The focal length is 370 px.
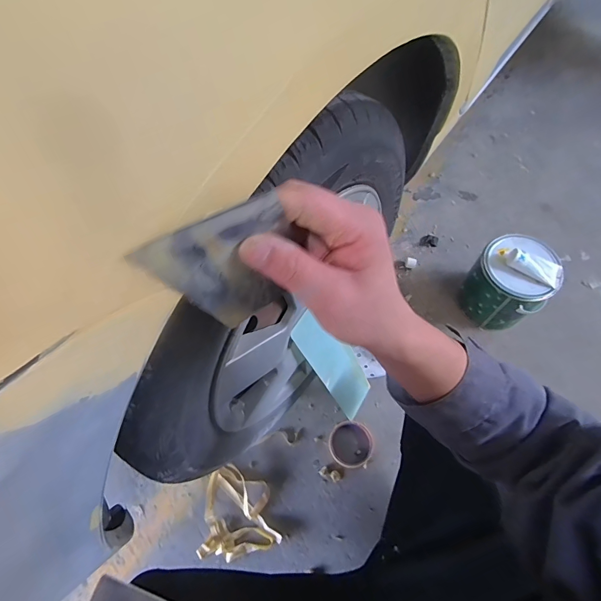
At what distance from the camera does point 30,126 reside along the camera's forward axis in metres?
0.47

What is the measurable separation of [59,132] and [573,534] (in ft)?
2.23

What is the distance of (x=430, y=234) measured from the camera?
1005 mm

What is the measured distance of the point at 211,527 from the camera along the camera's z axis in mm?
706

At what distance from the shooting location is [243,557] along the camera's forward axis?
687mm

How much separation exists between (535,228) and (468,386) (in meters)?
0.96

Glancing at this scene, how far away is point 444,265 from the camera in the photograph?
968 millimetres

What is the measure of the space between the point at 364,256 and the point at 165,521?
0.75 m

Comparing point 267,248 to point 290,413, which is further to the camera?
point 290,413

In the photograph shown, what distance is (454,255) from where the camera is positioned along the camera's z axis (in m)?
0.98

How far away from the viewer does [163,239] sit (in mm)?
170

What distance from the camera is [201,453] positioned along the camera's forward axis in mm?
476

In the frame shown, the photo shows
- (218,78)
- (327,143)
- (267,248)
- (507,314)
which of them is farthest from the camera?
(507,314)

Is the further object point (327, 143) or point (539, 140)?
point (539, 140)

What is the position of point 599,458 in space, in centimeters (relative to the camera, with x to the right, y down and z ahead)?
(22.2, 11.7, 27.5)

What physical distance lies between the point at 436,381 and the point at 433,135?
50.2 centimetres

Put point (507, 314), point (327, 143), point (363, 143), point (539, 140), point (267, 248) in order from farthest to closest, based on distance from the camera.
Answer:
point (539, 140) > point (507, 314) > point (363, 143) > point (327, 143) > point (267, 248)

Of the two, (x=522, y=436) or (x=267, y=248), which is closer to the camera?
(x=267, y=248)

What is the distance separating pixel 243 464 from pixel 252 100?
0.66m

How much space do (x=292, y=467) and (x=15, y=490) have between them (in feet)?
2.10

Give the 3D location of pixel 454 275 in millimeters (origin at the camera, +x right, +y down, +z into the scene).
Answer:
(400, -64, 961)

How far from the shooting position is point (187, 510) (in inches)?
28.80

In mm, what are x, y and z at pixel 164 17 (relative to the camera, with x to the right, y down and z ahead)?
(-173, -361, 474)
